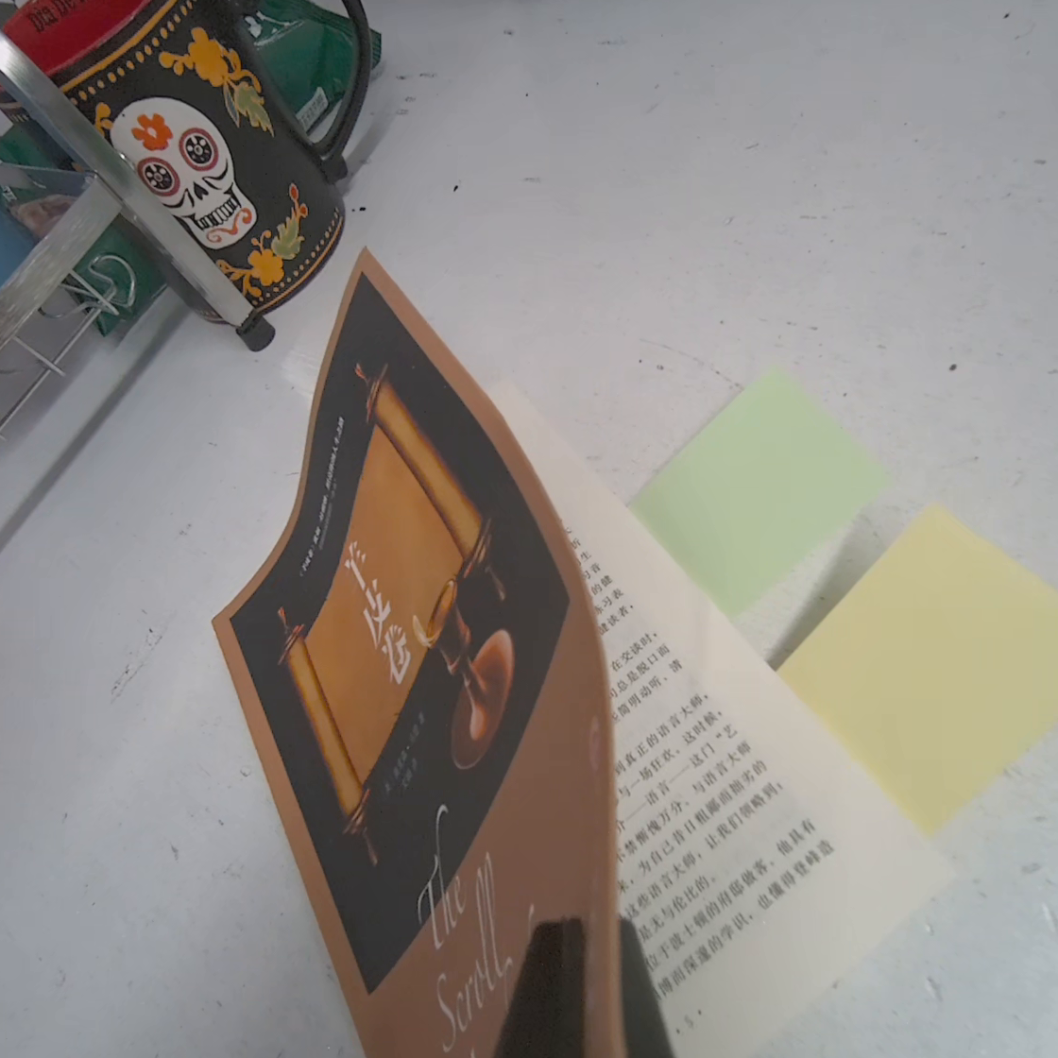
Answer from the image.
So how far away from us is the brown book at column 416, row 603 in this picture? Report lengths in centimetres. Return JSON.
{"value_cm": 19.2}
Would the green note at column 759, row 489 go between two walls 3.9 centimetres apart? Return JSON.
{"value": false}
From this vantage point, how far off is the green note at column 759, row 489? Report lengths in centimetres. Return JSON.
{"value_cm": 20.2}
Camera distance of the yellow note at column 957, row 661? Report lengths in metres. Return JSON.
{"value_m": 0.167}
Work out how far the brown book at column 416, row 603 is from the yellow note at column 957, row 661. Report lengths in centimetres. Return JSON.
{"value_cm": 14.9}
